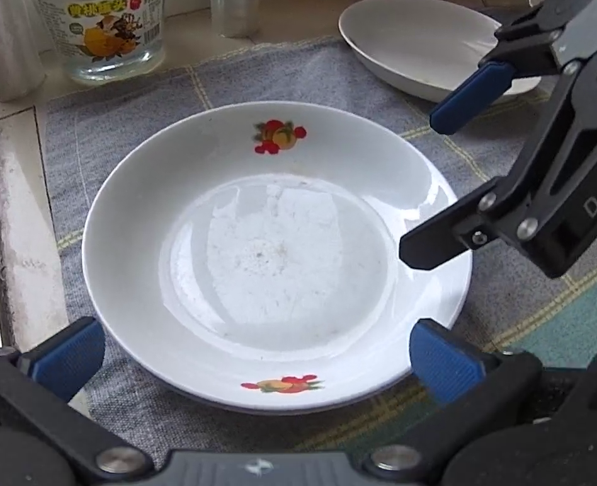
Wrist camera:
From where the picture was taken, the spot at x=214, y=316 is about 22 cm away.
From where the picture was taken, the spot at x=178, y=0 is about 42 cm away.
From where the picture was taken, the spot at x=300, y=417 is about 20 cm away.
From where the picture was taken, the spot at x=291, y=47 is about 38 cm away.
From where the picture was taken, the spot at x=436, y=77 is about 37 cm away.
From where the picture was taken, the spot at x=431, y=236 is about 17 cm away.
